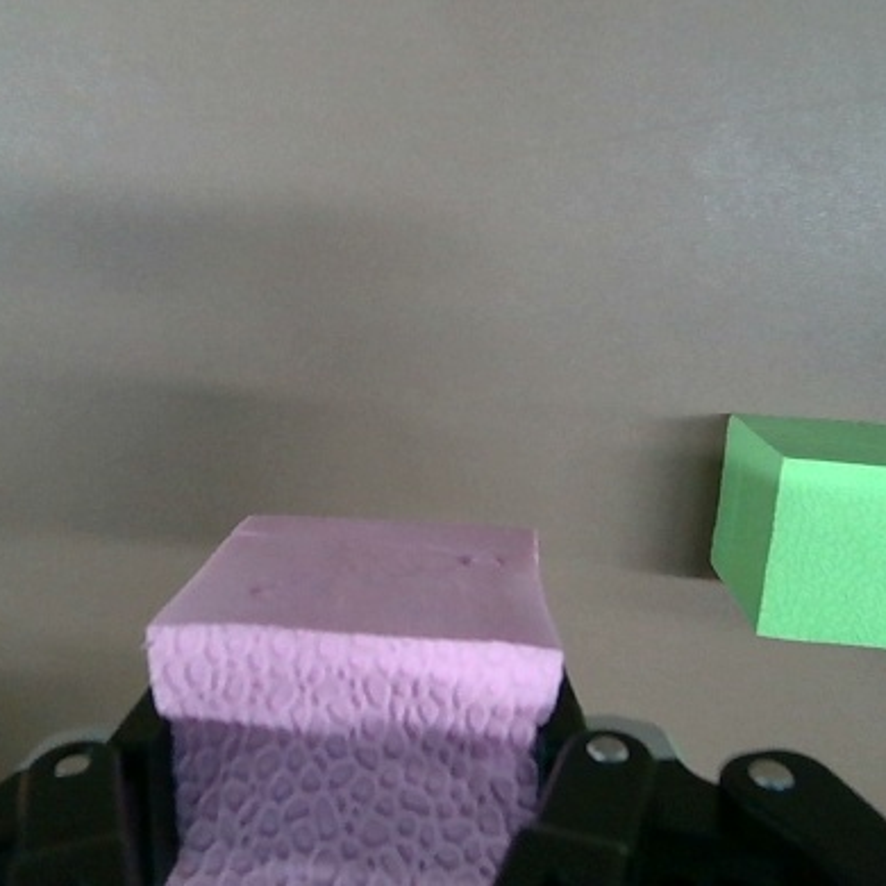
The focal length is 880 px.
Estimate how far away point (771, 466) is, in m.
0.284
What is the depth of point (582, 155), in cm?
32.0
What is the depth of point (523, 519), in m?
0.343
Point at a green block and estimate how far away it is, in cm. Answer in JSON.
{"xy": [841, 535], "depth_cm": 27.5}
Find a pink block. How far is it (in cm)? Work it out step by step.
Pixel: (357, 675)
Edges: (157, 701), (553, 701)
Size in the image = 553 − 157 = 396 px
Real size ≈ 5.7 cm
Depth = focal length × real size / size in the image = 880 × 5.7 / 396 = 12.7 cm
